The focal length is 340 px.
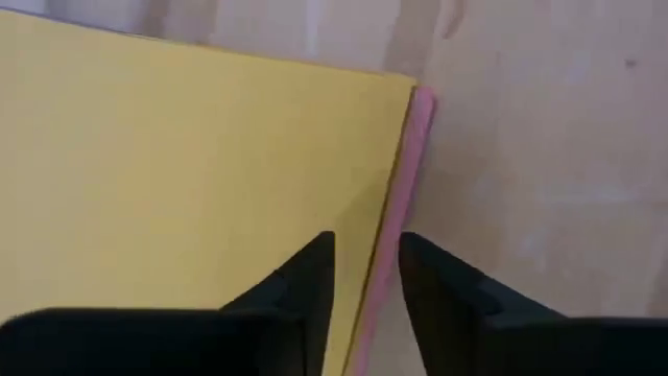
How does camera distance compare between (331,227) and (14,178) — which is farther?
(14,178)

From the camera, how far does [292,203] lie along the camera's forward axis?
0.132 metres

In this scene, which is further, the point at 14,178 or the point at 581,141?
the point at 14,178

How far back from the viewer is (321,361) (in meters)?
0.068

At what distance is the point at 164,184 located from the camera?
0.472 ft

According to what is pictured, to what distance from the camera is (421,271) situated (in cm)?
8.8

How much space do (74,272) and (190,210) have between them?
2.71 inches

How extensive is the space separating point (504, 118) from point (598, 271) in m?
0.062

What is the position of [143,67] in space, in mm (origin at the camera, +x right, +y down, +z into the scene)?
(-84, -54, 145)

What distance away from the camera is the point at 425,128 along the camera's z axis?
0.125 metres

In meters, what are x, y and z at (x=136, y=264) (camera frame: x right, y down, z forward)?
(-0.089, 0.032, 0.149)

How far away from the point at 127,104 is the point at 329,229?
0.104 metres

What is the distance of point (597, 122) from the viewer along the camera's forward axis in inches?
4.47

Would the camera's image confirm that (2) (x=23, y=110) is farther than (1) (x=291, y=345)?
Yes

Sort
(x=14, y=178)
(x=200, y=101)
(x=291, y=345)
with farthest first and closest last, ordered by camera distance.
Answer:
(x=14, y=178) > (x=200, y=101) > (x=291, y=345)

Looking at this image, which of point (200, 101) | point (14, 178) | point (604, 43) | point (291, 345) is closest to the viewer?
point (291, 345)

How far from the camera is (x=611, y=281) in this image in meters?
0.115

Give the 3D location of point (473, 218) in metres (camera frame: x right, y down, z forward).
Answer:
(0.050, 0.010, 0.123)

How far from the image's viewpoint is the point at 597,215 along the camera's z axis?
0.115m

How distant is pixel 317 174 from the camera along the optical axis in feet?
0.423

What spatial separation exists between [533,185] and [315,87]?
3.43 inches

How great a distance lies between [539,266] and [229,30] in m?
0.151

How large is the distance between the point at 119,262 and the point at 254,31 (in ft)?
0.384
